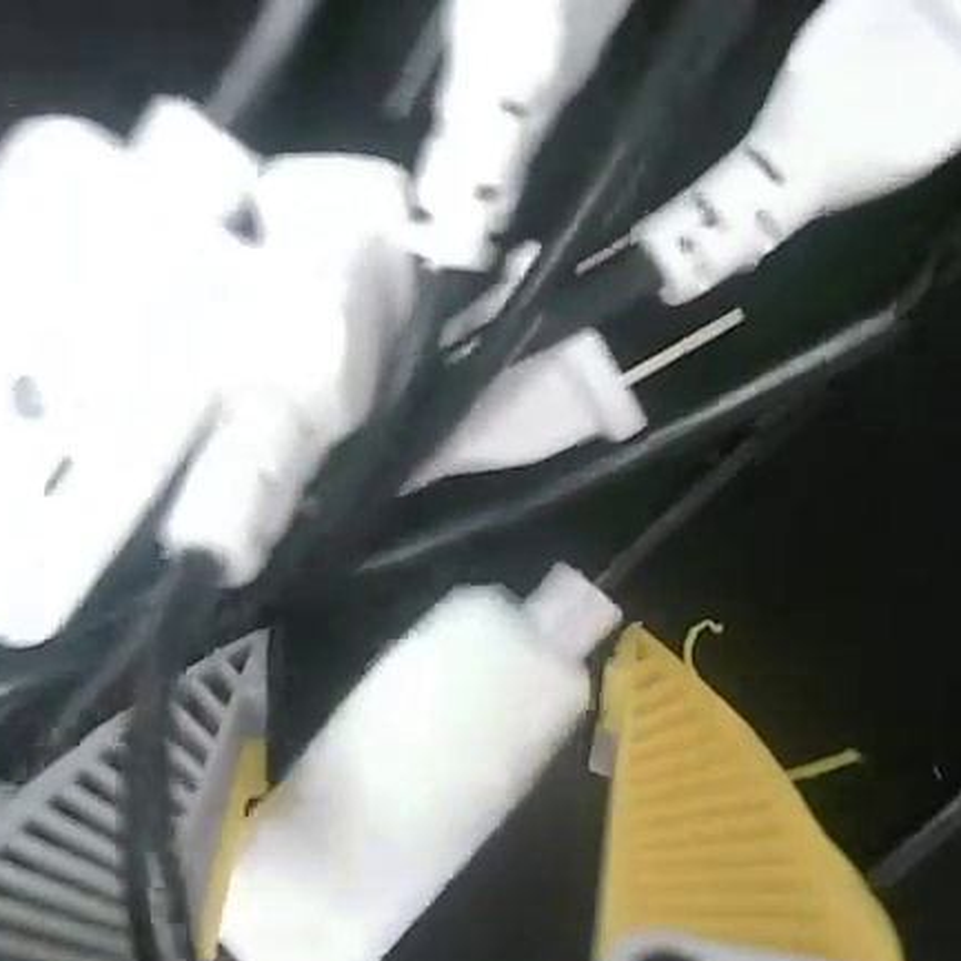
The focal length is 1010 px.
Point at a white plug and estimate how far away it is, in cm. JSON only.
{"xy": [400, 802], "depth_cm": 10.5}
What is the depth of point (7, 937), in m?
0.081
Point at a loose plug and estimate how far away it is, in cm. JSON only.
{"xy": [544, 409], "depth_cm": 10.2}
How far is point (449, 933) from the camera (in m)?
0.139
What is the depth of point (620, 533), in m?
0.119
